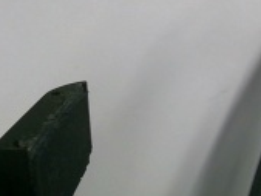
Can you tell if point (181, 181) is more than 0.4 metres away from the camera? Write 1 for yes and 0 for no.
0
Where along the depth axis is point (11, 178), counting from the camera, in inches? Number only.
2.9
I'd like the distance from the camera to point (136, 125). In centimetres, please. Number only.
21.1
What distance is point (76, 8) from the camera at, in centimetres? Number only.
26.1
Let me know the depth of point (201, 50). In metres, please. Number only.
0.238
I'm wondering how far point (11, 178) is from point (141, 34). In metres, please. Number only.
0.188
